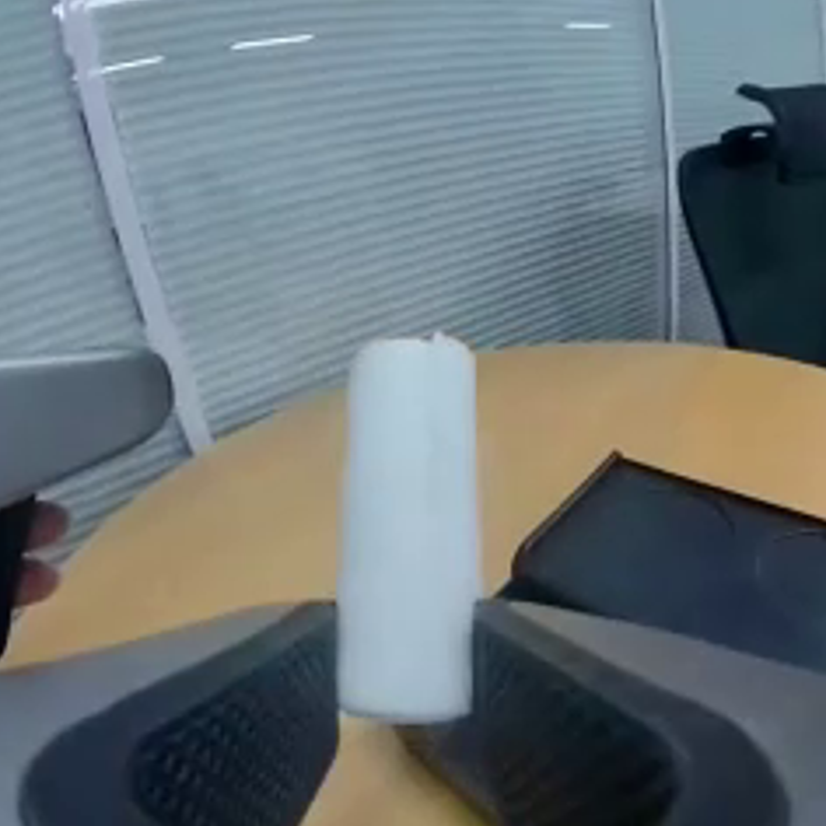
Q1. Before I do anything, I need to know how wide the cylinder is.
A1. 3 centimeters

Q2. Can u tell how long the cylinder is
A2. 9 centimeters

